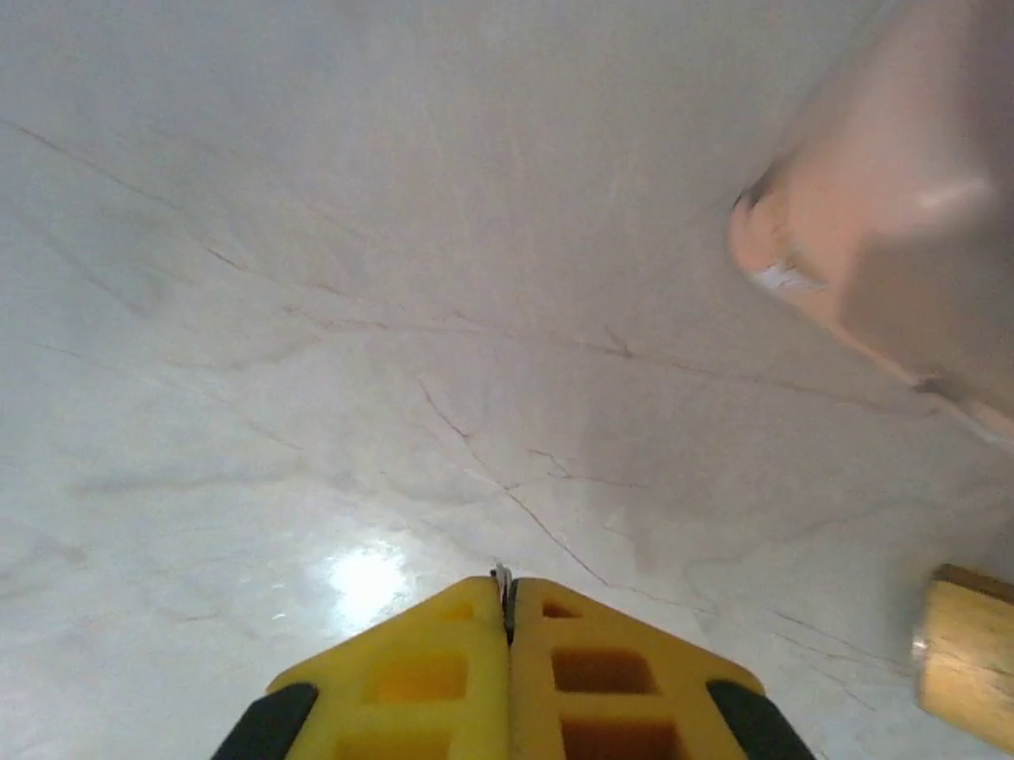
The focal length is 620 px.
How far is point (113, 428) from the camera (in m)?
0.154
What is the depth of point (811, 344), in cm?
12.4
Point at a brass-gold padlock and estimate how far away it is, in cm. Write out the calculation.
Pixel: (967, 656)
Endpoints: (963, 570), (963, 729)
Size in pixels = 729 − 570 = 159 px
Physical size ≈ 2.9 cm
Depth = focal length × physical size ÷ size in pixels = 620 × 2.9 ÷ 159 = 11.3 cm
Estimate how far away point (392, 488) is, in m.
0.143
